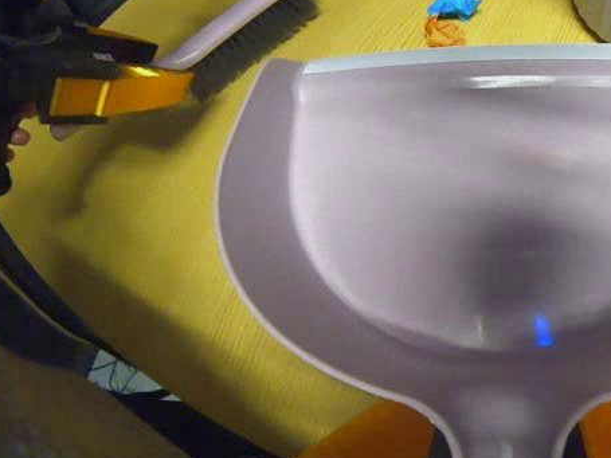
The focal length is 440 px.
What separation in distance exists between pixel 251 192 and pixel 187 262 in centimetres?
15.1

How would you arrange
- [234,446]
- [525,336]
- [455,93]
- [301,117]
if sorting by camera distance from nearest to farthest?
[525,336] → [455,93] → [301,117] → [234,446]

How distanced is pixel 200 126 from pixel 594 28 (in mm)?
335

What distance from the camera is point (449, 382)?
4.95 inches

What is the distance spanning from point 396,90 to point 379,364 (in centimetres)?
12.4

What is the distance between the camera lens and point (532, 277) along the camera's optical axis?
0.466 ft

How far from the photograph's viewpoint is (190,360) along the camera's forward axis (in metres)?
0.275

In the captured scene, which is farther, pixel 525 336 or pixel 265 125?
pixel 265 125

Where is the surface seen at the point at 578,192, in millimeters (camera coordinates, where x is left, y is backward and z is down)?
(-102, -138, -15)

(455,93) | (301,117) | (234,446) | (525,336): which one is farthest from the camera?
(234,446)

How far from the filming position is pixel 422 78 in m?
0.165

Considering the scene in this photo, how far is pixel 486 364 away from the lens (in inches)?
5.25

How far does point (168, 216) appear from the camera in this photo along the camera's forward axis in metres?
0.331

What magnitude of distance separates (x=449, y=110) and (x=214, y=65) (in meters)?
0.248

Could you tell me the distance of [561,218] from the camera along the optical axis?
0.140m

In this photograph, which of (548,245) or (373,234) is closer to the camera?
(548,245)

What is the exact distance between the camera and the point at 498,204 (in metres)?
0.153

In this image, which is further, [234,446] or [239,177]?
[234,446]

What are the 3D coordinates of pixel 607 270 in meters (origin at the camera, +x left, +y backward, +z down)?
(-0.107, -0.127, 0.020)

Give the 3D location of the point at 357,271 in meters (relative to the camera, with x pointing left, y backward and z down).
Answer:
(-0.021, -0.173, 0.019)

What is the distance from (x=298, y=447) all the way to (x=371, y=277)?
137mm

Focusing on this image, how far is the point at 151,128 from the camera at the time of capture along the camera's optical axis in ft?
1.294

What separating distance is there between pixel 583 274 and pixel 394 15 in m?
0.309
